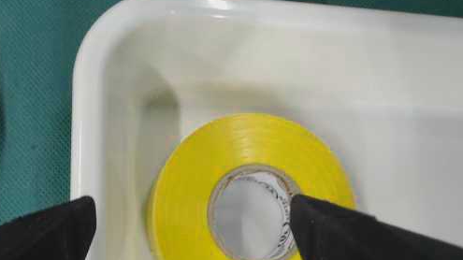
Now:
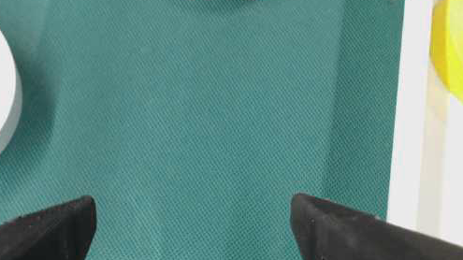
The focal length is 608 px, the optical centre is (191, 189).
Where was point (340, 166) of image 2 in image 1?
out of view
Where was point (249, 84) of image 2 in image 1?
out of view
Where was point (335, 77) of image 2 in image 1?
out of view
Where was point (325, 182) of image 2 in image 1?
out of view
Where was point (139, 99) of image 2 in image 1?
out of view
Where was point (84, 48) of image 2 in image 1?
out of view
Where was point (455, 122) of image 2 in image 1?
out of view
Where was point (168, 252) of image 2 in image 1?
out of view
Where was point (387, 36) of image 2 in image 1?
hidden
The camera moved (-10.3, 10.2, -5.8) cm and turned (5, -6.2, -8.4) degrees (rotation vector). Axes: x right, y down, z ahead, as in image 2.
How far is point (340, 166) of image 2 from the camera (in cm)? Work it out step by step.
Same point in image 1: out of view, so can't triangulate
Depth by eye ≈ 26.3 cm
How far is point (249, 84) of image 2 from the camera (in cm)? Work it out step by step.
Same point in image 1: out of view, so can't triangulate
Depth by eye ≈ 26.6 cm
